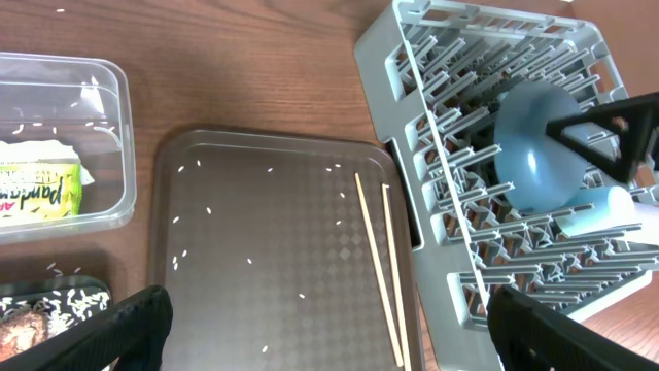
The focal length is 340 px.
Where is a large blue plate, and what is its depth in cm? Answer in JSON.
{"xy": [535, 155], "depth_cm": 42.9}
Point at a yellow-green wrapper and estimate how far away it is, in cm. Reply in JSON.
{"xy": [36, 191], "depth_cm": 27.6}
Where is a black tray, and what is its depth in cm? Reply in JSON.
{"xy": [57, 283], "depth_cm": 29.1}
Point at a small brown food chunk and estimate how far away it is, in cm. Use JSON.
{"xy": [21, 330], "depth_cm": 25.7}
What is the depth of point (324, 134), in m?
0.443
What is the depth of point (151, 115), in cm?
36.3
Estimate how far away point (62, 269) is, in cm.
29.7
